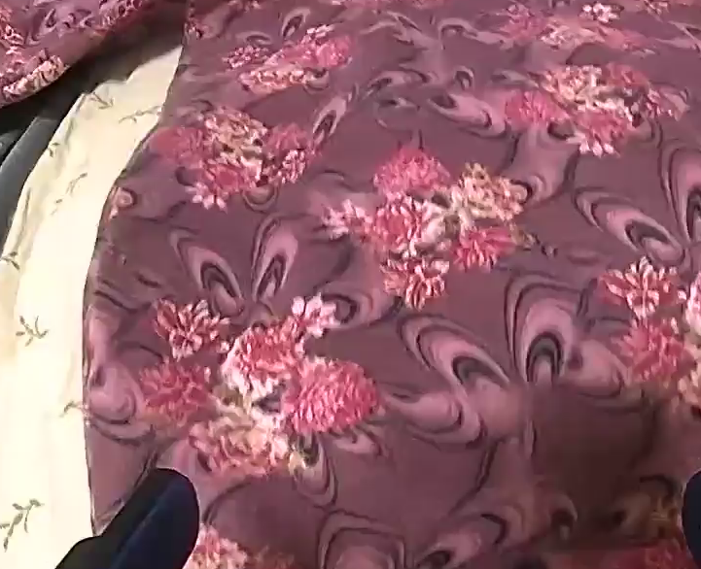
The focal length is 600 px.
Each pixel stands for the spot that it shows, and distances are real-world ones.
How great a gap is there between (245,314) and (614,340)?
0.113 meters

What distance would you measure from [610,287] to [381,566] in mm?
106

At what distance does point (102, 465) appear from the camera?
0.538 feet

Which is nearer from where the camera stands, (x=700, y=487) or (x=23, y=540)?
(x=700, y=487)

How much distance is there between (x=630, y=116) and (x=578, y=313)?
0.294 feet

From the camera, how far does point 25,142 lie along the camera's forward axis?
29.7 cm

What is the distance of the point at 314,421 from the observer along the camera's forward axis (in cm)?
16.8

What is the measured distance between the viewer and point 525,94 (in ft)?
0.716

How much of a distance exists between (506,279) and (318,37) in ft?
0.524

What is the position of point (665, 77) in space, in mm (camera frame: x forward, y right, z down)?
(214, 127, -89)

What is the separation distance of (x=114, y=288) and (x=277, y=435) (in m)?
0.072

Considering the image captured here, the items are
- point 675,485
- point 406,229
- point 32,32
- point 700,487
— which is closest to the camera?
point 700,487

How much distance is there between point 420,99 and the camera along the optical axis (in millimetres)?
226

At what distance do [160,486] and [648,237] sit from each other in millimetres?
159

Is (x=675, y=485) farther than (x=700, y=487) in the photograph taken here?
Yes

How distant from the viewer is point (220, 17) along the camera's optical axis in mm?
306

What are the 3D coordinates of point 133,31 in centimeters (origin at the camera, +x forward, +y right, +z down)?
(32.2, -13.5, -15.1)

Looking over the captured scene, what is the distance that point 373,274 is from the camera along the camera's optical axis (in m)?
0.188

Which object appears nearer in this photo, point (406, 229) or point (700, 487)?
point (700, 487)

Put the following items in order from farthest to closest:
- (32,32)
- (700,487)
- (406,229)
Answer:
(32,32) > (406,229) > (700,487)

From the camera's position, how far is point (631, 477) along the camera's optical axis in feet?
0.474

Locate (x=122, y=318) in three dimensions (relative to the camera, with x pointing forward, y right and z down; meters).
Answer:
(0.182, -0.074, 0.010)

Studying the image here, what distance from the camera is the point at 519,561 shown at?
0.143 metres
